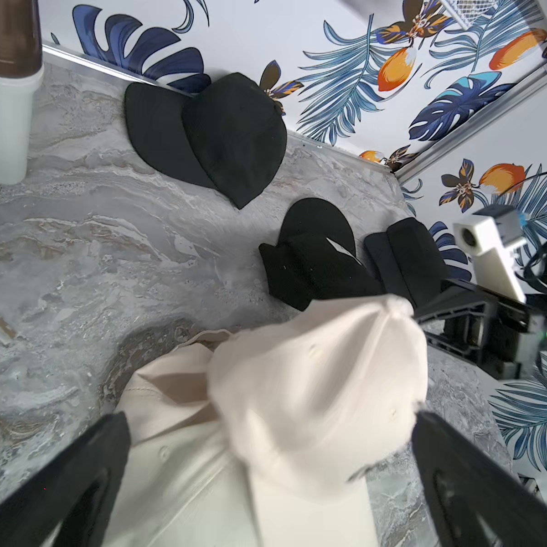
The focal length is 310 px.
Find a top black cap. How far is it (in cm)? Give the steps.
Position in the image: (211, 137)
Edges: (179, 179), (227, 75)
Size in the image = √((227 - 179)² + (179 - 75)²) = 115 px
Actual size ≈ 15.7 cm
Distance = focal length · actual size / size in the image = 310 · 15.7 / 115 = 42.3 cm
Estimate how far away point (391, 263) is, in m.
0.609
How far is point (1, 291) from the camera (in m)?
0.258
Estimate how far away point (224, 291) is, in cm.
38.7
